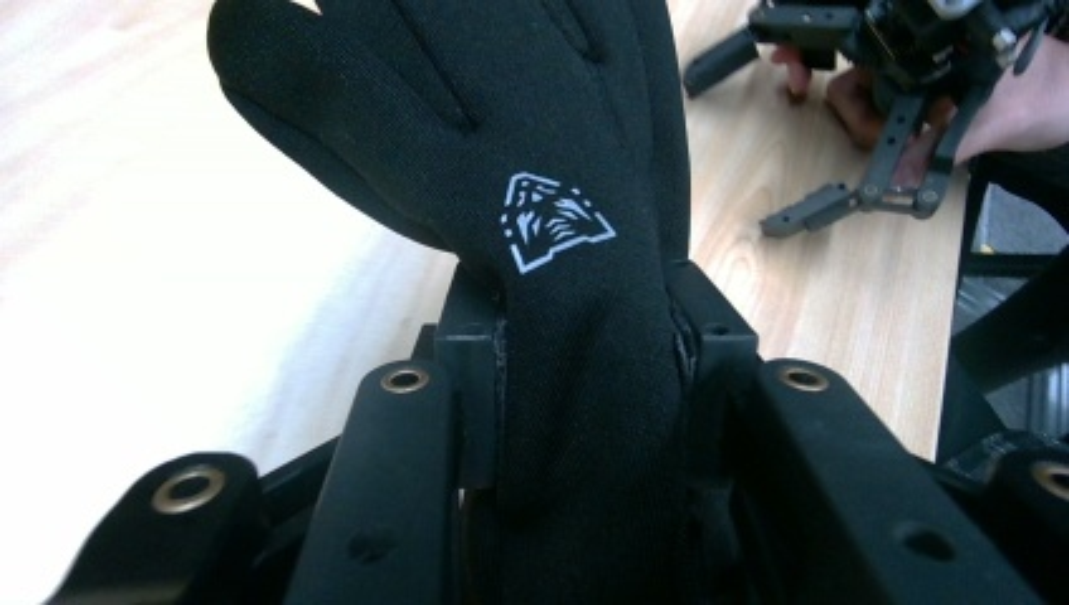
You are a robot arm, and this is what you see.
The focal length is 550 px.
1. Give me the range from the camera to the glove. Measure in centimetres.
9.0 centimetres.
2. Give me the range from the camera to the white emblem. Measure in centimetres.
8.7 centimetres.
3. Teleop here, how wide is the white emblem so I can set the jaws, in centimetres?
It's about 1.5 centimetres across.
